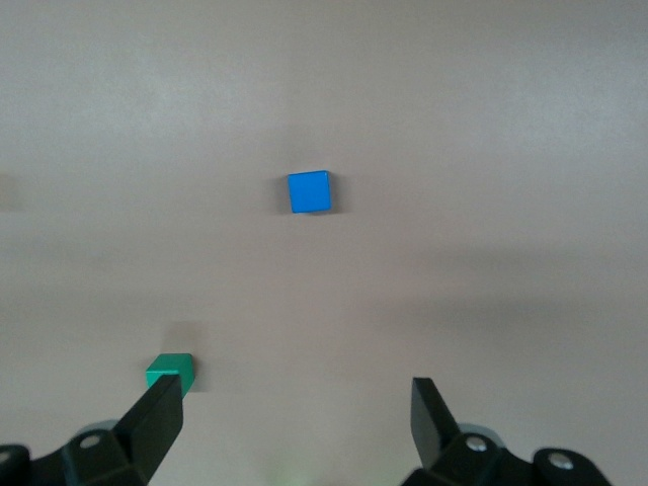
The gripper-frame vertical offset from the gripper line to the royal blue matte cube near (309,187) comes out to 3.6 in up.
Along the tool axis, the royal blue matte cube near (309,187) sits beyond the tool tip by 13.4 in.
